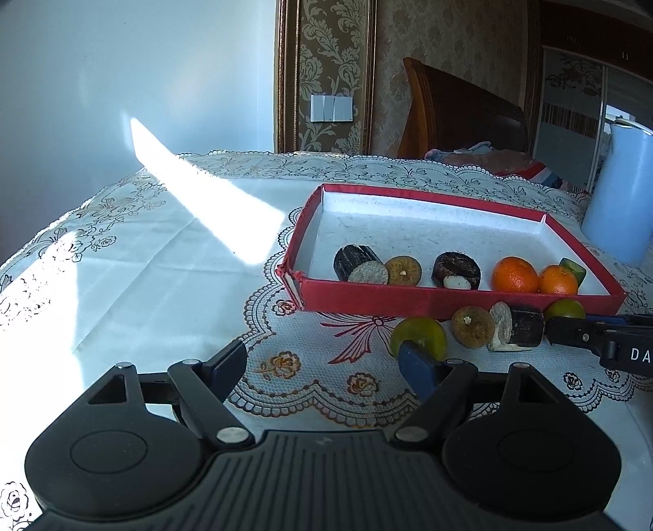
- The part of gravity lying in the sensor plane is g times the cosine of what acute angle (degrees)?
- 33°.
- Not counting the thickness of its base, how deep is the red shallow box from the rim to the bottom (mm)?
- 30 millimetres.
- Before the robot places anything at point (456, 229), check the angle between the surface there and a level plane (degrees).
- 3°.
